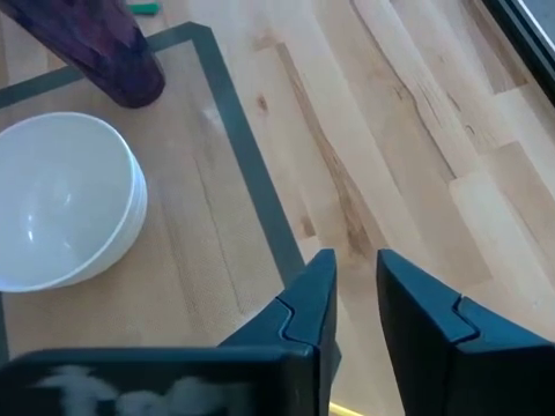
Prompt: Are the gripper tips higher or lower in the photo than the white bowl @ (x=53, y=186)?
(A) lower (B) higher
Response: (A) lower

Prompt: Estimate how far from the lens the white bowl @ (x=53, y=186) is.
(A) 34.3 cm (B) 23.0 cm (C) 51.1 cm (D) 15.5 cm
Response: (A) 34.3 cm

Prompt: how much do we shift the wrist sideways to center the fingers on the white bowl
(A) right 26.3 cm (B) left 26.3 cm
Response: (B) left 26.3 cm

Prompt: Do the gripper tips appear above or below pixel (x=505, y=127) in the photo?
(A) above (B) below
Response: (B) below

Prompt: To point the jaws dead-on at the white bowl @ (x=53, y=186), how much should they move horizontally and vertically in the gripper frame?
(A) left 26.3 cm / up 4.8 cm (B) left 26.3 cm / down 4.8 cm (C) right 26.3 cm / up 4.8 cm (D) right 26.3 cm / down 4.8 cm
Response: (B) left 26.3 cm / down 4.8 cm

